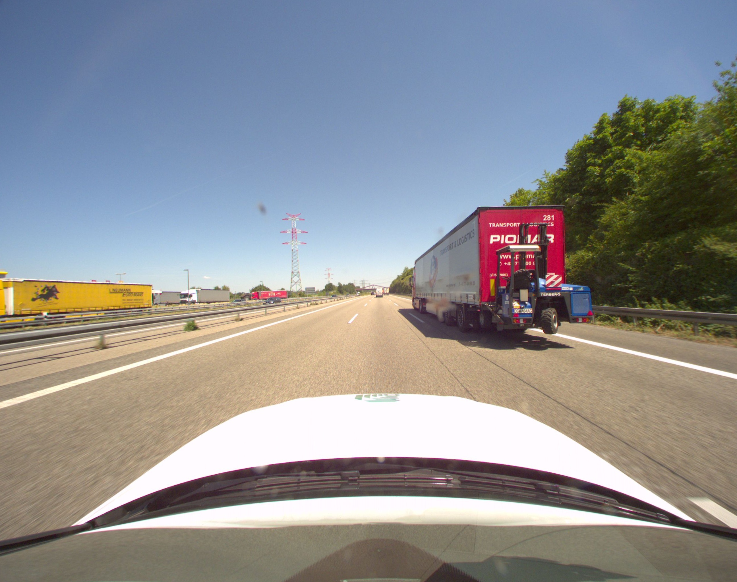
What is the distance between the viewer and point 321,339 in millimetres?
9128

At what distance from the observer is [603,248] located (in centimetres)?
1653

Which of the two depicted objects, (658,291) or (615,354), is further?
(658,291)

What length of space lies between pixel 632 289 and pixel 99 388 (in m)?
19.7

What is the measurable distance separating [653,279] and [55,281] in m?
43.2

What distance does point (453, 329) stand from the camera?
440 inches

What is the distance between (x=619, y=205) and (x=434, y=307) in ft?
38.8

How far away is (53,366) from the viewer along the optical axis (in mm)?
5996

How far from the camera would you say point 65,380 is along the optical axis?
4.98 meters

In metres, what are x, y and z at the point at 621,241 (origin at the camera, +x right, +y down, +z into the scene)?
(14.59, -2.76, 16.22)

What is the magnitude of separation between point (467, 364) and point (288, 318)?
13.0m

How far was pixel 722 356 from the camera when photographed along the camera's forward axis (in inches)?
235

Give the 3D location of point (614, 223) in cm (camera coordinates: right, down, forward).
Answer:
(1455, -395, 1668)

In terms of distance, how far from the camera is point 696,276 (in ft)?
35.8

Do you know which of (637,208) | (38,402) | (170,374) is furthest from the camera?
(637,208)

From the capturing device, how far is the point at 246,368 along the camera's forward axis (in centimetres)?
565

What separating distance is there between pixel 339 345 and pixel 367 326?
4629 millimetres

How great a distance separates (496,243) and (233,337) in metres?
9.06

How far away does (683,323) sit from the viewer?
10207mm

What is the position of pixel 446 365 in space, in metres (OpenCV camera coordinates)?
(1.52, 1.56, 5.75)

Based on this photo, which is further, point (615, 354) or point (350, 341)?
point (350, 341)

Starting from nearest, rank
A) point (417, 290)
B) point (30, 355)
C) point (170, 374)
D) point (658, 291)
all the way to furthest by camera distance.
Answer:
point (170, 374) < point (30, 355) < point (658, 291) < point (417, 290)
